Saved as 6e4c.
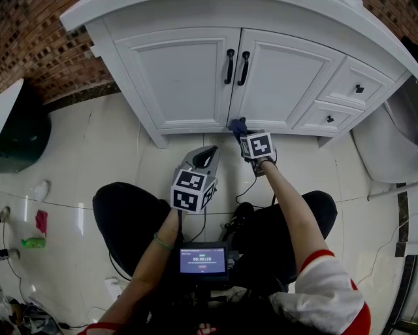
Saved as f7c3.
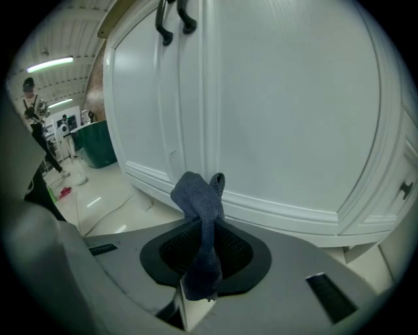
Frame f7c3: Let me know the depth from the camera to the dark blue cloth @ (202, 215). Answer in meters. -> 0.097
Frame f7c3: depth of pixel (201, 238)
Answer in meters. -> 0.094
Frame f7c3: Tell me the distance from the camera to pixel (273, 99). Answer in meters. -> 0.067
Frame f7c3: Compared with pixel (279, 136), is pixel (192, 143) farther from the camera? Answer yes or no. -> yes
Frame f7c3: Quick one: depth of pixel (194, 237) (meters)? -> 0.084
